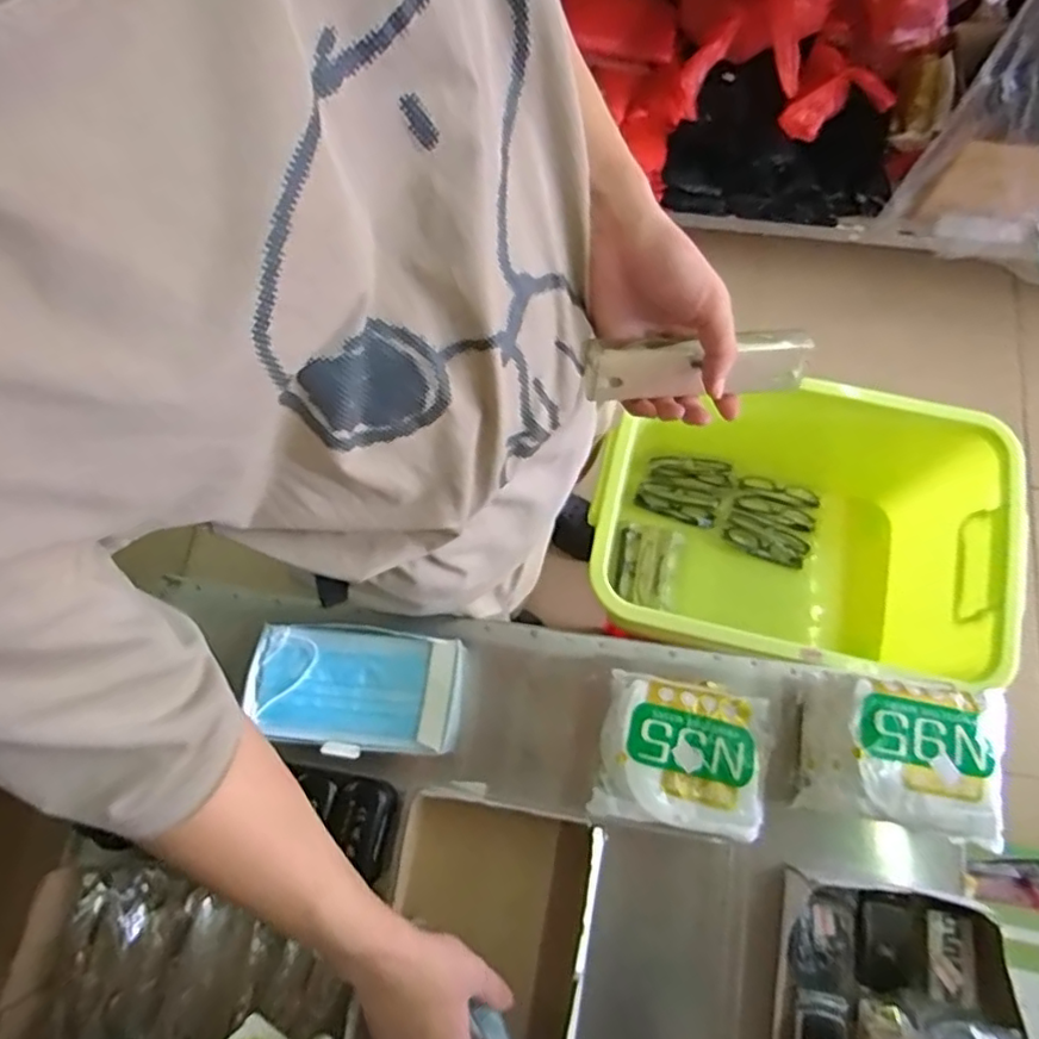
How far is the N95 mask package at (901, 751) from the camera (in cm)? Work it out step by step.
Edges: (799, 750), (1002, 773)
Physical size: about 17.5 cm
Size in pixels = sqrt((1002 - 799)^2 + (773 - 750)^2) = 204 px
Focal length: about 680 px
Distance from the camera = focal length * physical size / size in pixels = 680 * 17.5 / 204 = 58.3 cm
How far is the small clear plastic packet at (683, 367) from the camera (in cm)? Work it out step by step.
Edges: (584, 373), (807, 361)
Physical size: about 15.0 cm
Size in pixels = sqrt((807 - 584)^2 + (373 - 361)^2) = 223 px
Distance from the camera = focal length * physical size / size in pixels = 680 * 15.0 / 223 = 45.7 cm
